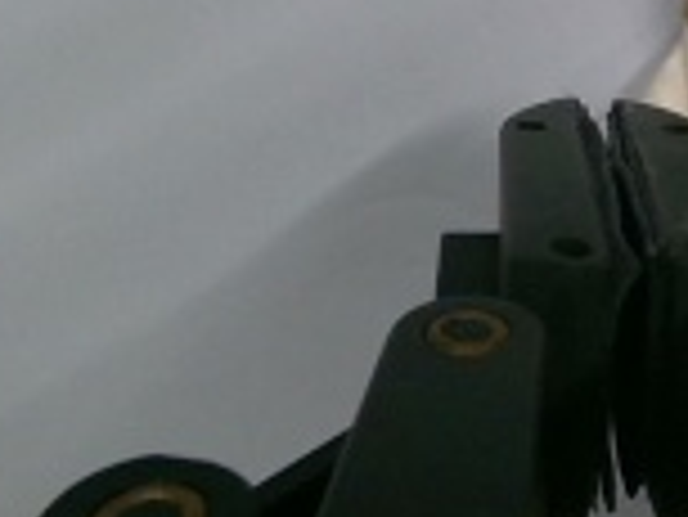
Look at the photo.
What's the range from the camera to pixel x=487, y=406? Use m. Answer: 0.068 m
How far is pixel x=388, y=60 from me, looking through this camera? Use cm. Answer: 12.1 cm
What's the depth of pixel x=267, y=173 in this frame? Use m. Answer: 0.120 m
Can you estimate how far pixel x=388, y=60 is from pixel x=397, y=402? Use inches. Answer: 2.4 in
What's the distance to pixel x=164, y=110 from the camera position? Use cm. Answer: 12.2 cm
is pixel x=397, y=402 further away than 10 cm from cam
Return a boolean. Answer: false
